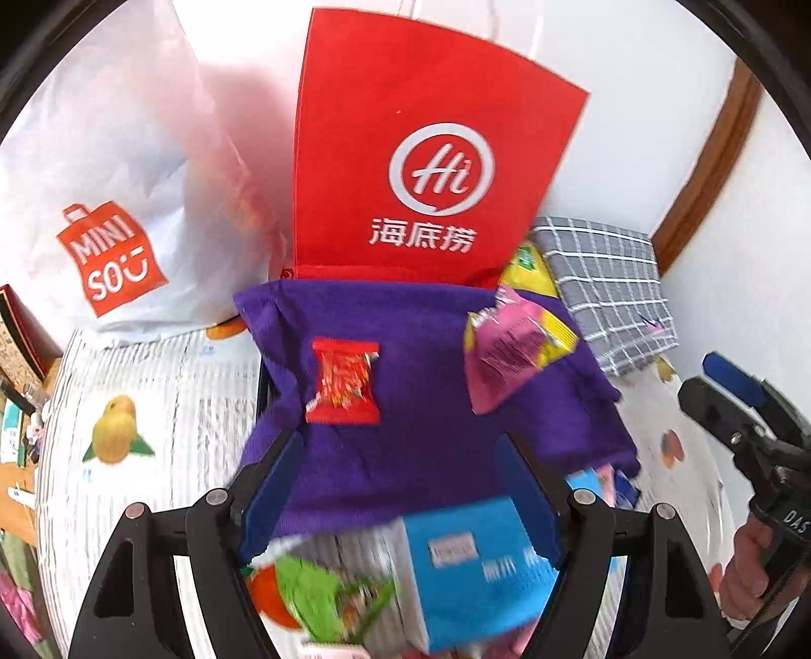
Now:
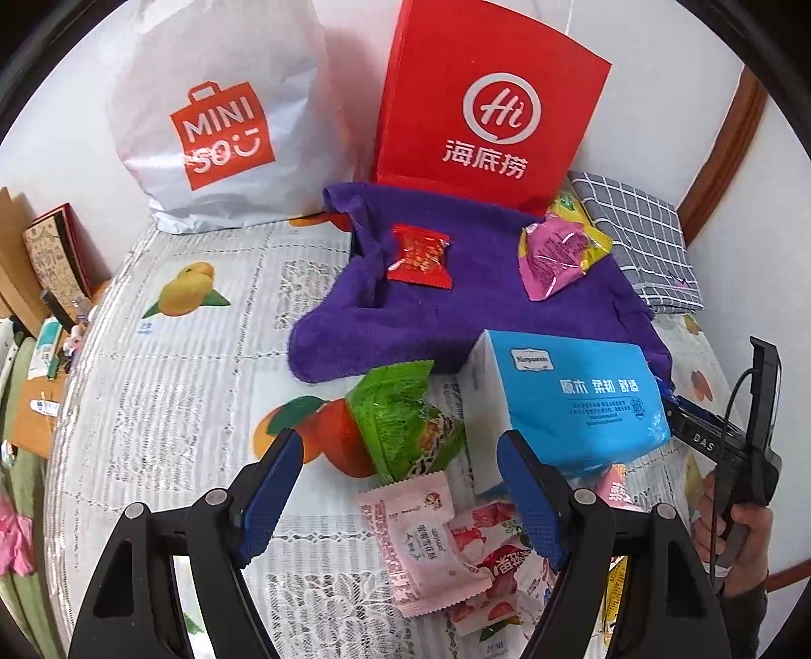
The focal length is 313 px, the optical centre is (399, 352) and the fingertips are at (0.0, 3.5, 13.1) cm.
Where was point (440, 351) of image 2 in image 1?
[364, 516]
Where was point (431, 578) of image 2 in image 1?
out of view
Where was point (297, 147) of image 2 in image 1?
[187, 266]
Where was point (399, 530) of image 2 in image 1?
out of view
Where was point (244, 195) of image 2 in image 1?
[148, 318]
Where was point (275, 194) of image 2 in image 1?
[181, 312]
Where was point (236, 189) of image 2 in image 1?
[138, 315]
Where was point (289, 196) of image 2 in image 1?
[196, 311]
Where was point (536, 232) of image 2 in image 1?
[483, 328]
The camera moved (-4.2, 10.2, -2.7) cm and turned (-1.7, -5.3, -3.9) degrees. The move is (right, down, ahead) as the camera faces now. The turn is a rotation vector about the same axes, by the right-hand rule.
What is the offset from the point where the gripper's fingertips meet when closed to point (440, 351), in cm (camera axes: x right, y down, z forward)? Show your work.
Match in image 1: (364, 516)
Lens distortion: too large to triangulate
Depth ≈ 20.2 cm
Right of the camera = (x - centre x) * depth / focal length = (440 - 399) * 20.2 / 313 = 2.6 cm
Down from the camera = (y - centre y) * depth / focal length = (351 - 352) * 20.2 / 313 = -0.1 cm
Offset = (right, down, depth) - fingertips = (2.6, -0.1, 20.2) - (0.0, 3.5, 13.1) = (2.6, -3.6, 7.1) cm
Between the fingers? no
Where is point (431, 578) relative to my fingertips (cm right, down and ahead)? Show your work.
Match in image 1: out of view, so can't triangulate
Depth ≈ 12.6 cm
Right of the camera ≈ 1.6 cm
Down from the camera ≈ 11.3 cm
Offset = (right, down, depth) - fingertips = (1.6, 11.3, 12.6) - (0.0, 3.5, 13.1) = (1.6, 7.8, -0.5) cm
Between the fingers? no
